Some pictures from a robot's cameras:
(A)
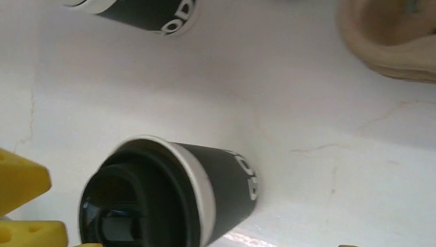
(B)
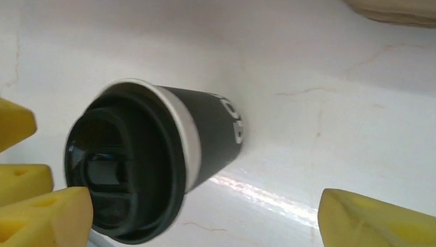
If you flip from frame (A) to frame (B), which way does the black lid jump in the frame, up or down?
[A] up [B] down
A
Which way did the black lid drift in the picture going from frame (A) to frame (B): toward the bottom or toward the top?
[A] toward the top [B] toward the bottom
A
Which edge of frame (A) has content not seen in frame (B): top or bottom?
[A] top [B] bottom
A
